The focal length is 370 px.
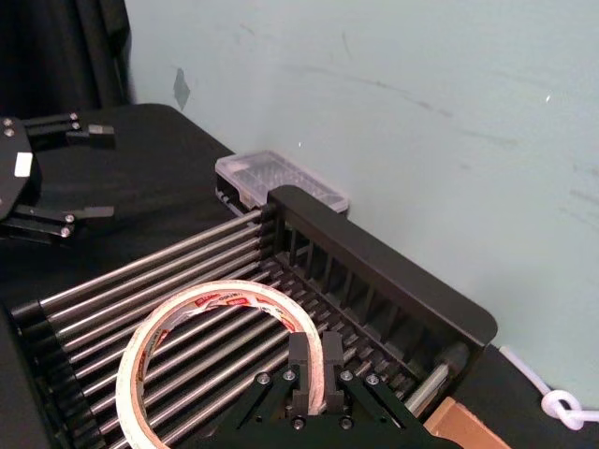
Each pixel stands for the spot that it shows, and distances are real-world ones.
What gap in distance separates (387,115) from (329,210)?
0.108m

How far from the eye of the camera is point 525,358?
31.4cm

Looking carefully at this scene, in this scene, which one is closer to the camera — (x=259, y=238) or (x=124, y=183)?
(x=259, y=238)

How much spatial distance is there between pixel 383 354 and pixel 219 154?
0.413 m

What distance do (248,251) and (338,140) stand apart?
0.160m

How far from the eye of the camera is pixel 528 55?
0.242 metres

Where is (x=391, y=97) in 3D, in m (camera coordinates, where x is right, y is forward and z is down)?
(0.083, 0.337, -0.122)

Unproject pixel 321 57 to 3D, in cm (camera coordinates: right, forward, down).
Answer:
(2.1, 39.0, -18.4)

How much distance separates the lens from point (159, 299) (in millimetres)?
303

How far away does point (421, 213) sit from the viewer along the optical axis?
352 mm

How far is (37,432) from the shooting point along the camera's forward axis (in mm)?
163

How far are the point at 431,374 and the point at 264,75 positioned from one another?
1.345 feet

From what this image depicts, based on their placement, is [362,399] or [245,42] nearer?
[362,399]

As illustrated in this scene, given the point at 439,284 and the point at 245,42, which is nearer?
the point at 439,284

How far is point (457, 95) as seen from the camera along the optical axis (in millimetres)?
288

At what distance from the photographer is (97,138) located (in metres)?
0.287

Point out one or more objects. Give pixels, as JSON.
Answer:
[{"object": "white cord", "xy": [561, 404]}]

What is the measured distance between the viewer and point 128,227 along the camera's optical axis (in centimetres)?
42.1
